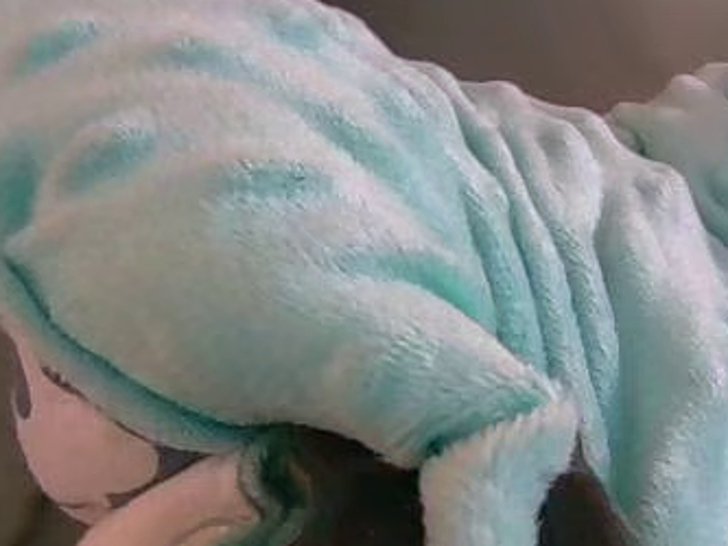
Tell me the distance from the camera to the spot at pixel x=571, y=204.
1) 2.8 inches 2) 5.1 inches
2
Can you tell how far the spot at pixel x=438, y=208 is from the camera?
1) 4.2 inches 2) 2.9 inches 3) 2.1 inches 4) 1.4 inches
1
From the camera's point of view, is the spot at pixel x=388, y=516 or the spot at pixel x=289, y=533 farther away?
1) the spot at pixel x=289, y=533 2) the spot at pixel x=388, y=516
1
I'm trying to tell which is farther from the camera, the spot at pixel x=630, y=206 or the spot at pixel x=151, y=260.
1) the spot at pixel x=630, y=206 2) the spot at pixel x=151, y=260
1
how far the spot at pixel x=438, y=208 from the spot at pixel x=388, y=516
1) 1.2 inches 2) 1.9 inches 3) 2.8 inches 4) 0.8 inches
2
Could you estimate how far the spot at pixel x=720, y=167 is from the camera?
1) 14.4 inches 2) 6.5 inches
2
